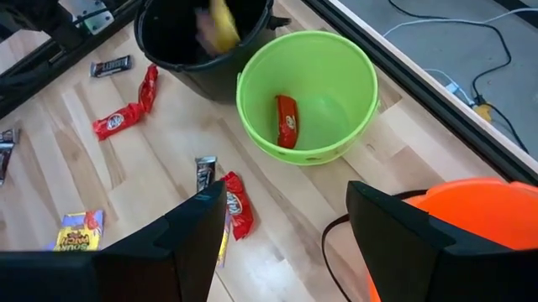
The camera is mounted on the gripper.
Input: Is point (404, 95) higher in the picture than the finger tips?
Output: yes
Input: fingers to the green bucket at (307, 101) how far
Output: roughly 31.4 cm
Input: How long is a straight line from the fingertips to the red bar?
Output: roughly 28.0 cm
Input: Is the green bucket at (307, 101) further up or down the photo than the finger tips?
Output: up
